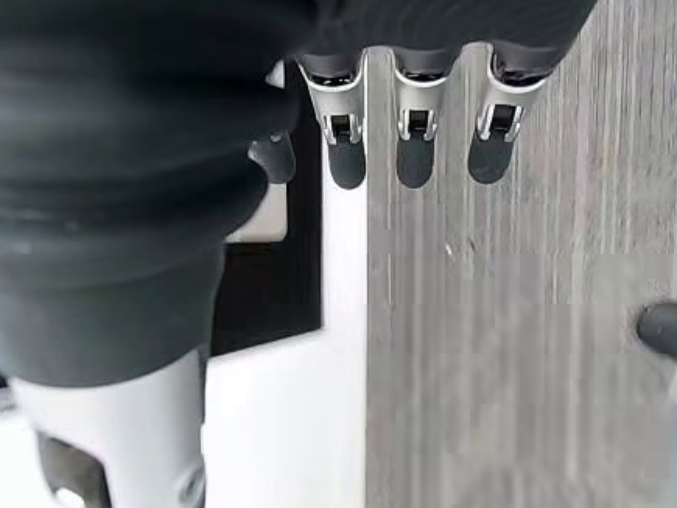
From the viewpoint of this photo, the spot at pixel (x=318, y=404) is 26.6 inches away.
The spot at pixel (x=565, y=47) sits 3.7 inches from the camera.
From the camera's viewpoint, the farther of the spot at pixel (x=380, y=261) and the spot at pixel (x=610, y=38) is the spot at pixel (x=380, y=261).
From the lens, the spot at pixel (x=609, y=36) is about 21.1 inches away.
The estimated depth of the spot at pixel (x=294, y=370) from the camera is 24.8 inches.
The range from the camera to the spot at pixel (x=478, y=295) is 25.6 inches.
